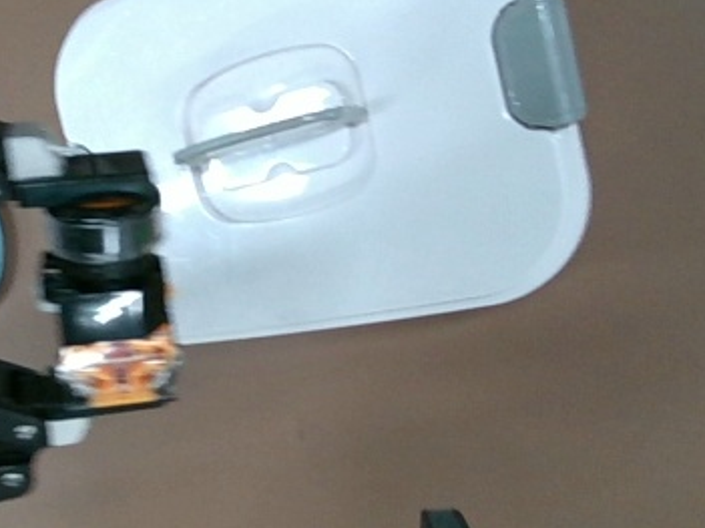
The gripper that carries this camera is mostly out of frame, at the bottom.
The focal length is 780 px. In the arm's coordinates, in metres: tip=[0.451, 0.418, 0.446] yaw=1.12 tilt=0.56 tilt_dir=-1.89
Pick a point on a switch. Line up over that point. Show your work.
Switch: pixel (103, 251)
Spot straight below the gripper: (516, 264)
Gap right in the picture: about -0.082 m
Gap up in the picture: about 0.039 m
Picture right, in the arm's axes = (cos(yaw), sin(yaw)) = (cos(1.12), sin(1.12)) = (0.436, 0.900)
Picture up, in the arm's axes = (-sin(yaw), cos(yaw)) = (-0.900, 0.436)
Move = gap right * picture right + gap up * picture up = -0.082 * (0.436, 0.900) + 0.039 * (-0.900, 0.436) = (-0.071, -0.057) m
New position = tip + move = (0.451, 0.418) + (-0.071, -0.057) = (0.380, 0.361) m
Distance to move = sqrt((-0.071)^2 + (-0.057)^2) = 0.091 m
Lined up to begin with (within 0.02 m)? 0.091 >= 0.02, so no
